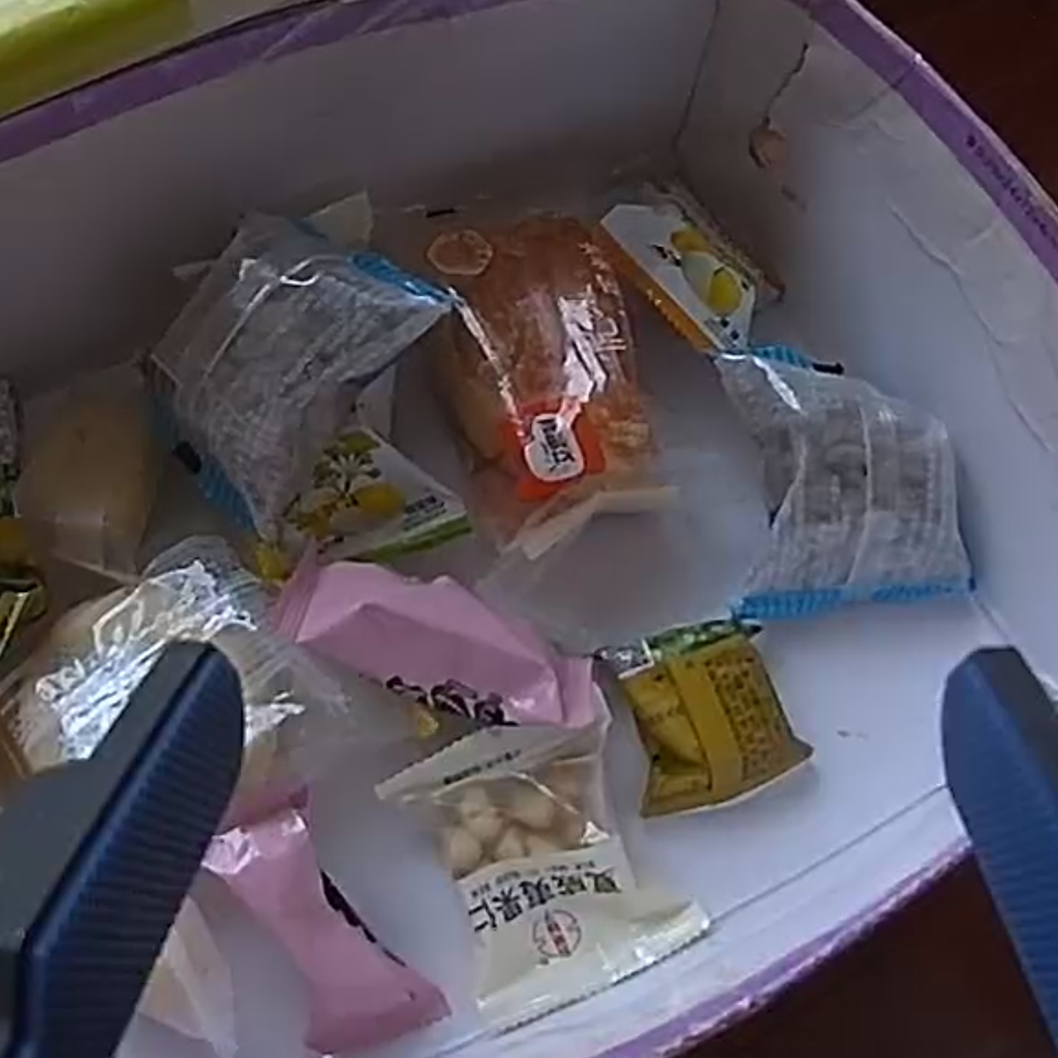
check: width of the pink wrapper @ x=431, y=641 < 6.5cm? Answer: Yes.
The length of the pink wrapper @ x=431, y=641 is what? Tell me briefly. Answer: Around 8.3cm long.
Determine the physical width of the small yellow packet @ x=696, y=690. Tell me briefly. Answer: It measures about 3.8cm.
So how far away from us is the box @ x=23, y=249 in this picture? Tell me briefly. Answer: Around 28.7cm.
Measure how far the pink wrapper @ x=431, y=641 and the box @ x=23, y=249 are from each other. Tell me briefly. Answer: 15.7cm
